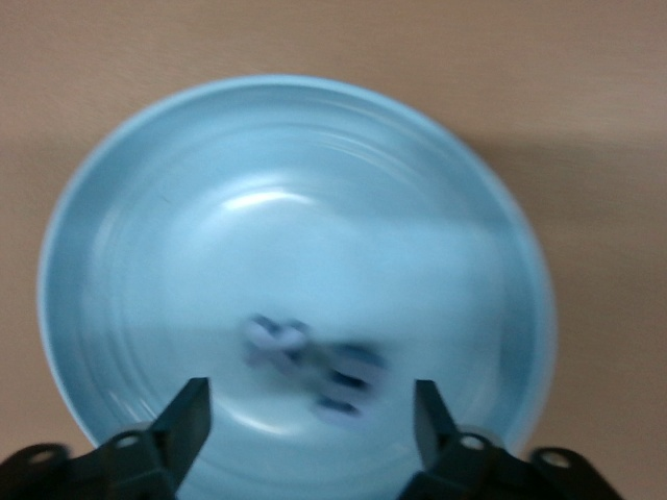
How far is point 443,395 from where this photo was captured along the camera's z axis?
177 millimetres

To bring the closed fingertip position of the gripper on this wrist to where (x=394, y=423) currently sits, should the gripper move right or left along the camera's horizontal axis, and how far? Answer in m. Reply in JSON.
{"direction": "right", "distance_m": 0.037}

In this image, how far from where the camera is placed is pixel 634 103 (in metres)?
0.149

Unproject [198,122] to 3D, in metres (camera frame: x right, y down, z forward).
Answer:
(-0.050, -0.048, 0.147)

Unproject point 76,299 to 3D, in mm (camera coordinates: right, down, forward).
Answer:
(-109, 19, 169)

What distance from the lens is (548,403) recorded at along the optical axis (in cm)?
18.3

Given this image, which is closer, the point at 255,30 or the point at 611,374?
the point at 255,30

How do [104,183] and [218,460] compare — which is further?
[218,460]

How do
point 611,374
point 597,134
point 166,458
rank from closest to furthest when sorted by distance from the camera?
point 166,458 → point 597,134 → point 611,374

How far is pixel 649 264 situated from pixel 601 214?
0.030 metres

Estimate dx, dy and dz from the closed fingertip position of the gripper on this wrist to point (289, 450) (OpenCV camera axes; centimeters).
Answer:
(-1.3, 3.3, 3.0)

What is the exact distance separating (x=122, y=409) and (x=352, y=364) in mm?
109

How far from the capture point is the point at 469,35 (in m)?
0.147

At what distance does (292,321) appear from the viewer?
178 millimetres

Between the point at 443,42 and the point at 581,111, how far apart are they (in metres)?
0.058

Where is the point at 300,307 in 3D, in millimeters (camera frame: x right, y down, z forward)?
(-16, 23, 176)

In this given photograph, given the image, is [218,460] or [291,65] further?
[218,460]

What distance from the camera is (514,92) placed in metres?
0.151

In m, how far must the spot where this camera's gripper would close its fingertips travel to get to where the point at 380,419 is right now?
0.040

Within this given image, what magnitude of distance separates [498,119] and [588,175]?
0.137 feet

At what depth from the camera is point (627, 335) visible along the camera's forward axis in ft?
0.563

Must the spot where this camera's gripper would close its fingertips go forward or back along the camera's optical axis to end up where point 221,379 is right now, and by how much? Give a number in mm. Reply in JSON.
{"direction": "forward", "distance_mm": 24}

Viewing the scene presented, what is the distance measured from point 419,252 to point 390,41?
0.081m

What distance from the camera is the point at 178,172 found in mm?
159

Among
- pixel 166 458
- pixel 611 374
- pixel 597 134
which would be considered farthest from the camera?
pixel 611 374

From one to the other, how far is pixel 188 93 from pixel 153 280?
0.083 metres

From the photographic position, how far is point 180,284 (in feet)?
0.579
